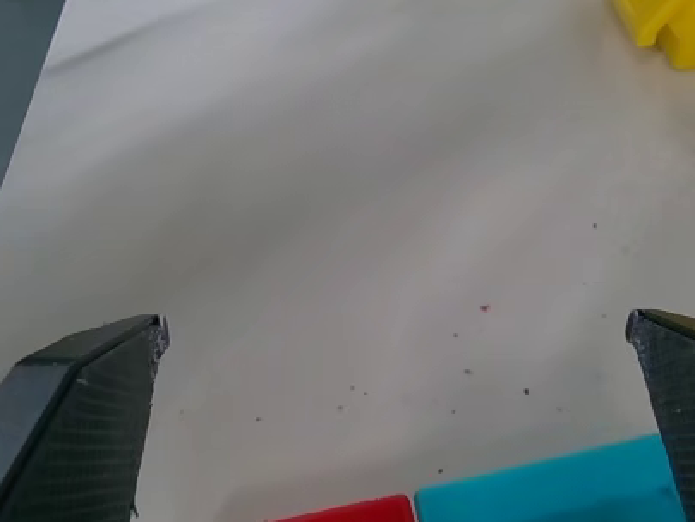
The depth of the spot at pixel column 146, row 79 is 38.2 centimetres.
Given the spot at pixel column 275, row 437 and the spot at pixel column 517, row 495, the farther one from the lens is the spot at pixel column 275, row 437.
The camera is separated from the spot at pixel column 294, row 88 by 35.0 centimetres.
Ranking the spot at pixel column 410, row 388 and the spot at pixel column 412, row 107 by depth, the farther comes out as the spot at pixel column 412, row 107.
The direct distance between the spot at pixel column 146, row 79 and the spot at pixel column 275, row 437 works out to 24.1 centimetres.
